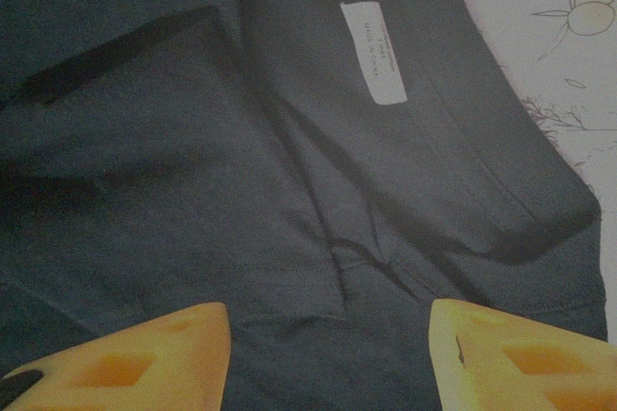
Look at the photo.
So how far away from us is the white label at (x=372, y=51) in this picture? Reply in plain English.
Roughly 12.5 centimetres.
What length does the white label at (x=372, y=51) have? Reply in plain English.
It measures roughly 3.2 centimetres.
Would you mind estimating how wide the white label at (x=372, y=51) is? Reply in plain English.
1.1 centimetres
